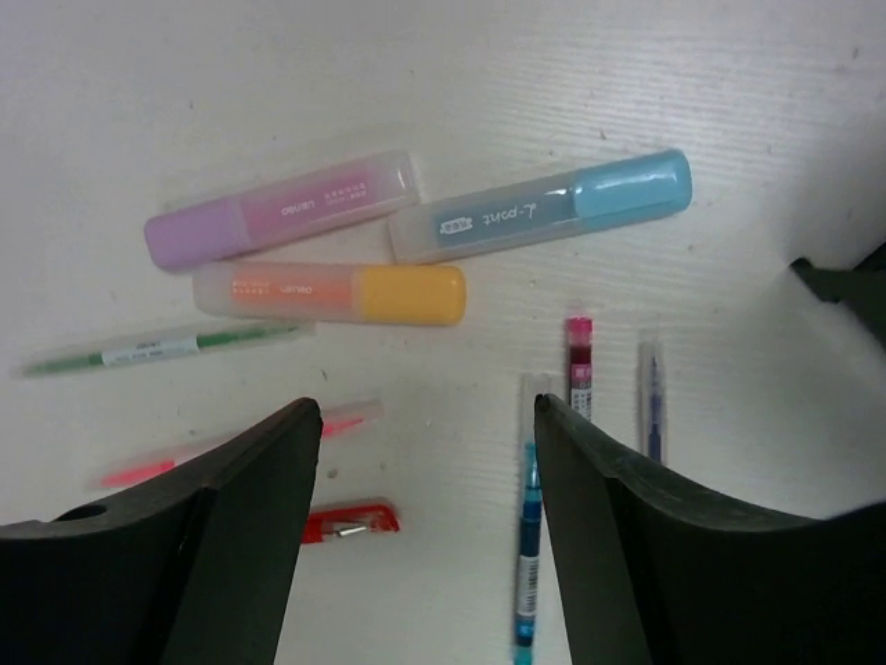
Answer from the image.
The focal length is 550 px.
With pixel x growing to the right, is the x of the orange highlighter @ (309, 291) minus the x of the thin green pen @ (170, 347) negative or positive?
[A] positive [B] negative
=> [A]
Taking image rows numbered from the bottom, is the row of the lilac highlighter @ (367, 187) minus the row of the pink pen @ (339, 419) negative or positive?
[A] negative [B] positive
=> [B]
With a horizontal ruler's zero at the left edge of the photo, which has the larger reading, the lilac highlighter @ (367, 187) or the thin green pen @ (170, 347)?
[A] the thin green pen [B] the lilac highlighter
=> [B]
